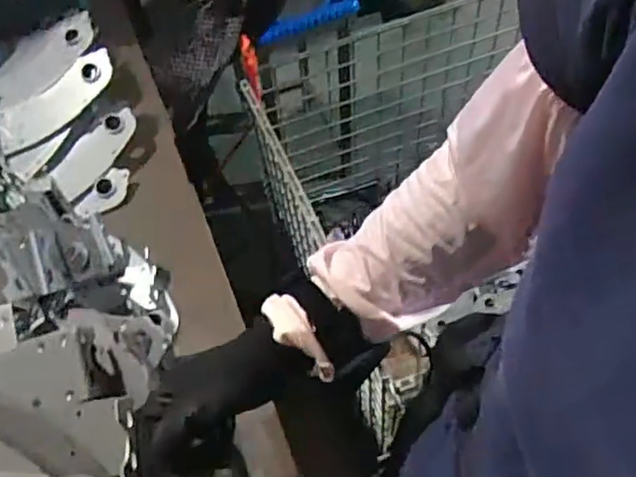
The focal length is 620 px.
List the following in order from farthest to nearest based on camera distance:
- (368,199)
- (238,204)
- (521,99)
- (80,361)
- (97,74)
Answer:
1. (238,204)
2. (368,199)
3. (97,74)
4. (80,361)
5. (521,99)

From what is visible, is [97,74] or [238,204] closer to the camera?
[97,74]

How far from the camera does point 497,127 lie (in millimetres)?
357

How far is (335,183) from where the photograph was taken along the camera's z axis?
1377mm

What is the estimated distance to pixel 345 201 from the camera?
1.423m

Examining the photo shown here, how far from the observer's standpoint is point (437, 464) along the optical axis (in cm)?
41.5

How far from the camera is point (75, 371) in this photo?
0.519 meters

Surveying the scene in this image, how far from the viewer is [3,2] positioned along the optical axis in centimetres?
101.3

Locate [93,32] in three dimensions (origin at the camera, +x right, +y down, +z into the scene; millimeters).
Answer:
(-302, -278, 811)

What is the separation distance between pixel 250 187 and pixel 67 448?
4.058ft

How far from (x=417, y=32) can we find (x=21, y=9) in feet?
2.284

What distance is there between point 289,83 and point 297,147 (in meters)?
0.180

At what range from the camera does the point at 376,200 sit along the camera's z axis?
147.1 cm

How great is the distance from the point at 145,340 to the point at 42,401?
0.379ft

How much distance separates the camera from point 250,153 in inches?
64.19

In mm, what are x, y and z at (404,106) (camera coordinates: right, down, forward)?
(180, -274, 1275)

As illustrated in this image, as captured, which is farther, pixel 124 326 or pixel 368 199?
pixel 368 199

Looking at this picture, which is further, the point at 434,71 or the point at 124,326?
the point at 434,71

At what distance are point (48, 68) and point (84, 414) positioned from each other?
51.1 centimetres

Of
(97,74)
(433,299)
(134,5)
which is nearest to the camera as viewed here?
(433,299)

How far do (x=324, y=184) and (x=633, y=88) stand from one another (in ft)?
3.801

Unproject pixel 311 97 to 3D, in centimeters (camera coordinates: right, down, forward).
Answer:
(-1.1, -26.5, 114.7)

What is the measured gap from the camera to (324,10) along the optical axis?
1.226m
